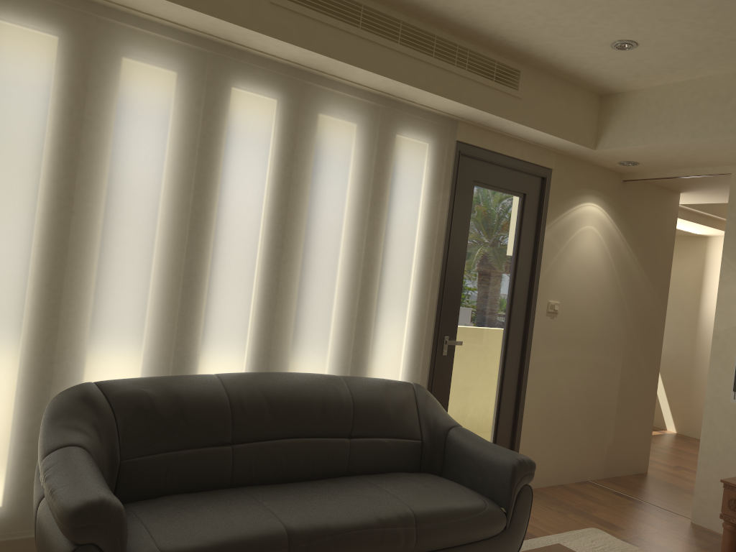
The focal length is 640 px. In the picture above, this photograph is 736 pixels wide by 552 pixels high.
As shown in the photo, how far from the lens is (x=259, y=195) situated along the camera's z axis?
11.4 ft

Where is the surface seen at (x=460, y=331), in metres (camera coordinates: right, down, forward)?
(0.65, 0.39, 4.49)

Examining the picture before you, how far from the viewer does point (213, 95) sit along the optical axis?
3283mm

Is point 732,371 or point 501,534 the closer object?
point 501,534

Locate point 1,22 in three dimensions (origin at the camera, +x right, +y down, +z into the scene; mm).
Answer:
(-1567, -1084, 2728)

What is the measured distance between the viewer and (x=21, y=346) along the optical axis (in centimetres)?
285

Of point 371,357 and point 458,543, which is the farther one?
point 371,357

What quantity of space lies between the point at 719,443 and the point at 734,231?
1515 millimetres

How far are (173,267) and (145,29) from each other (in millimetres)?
1156

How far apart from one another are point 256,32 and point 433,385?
2.50 metres

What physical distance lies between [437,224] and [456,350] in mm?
920

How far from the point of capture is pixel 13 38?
109 inches

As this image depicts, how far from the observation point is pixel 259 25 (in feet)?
10.2

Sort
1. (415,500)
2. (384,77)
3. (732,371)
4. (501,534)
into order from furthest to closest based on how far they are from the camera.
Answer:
(732,371) > (384,77) > (501,534) > (415,500)

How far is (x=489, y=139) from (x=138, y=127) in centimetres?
239

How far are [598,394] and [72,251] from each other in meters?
4.26

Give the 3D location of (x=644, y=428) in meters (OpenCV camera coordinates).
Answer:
(2.52, 1.39, 5.81)

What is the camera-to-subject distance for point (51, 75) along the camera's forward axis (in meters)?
2.85

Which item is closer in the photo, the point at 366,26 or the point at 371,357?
the point at 366,26

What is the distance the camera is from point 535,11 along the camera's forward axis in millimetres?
3406

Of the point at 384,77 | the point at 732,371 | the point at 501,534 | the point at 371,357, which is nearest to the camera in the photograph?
the point at 501,534

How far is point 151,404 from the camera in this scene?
2841mm

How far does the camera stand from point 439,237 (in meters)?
4.22
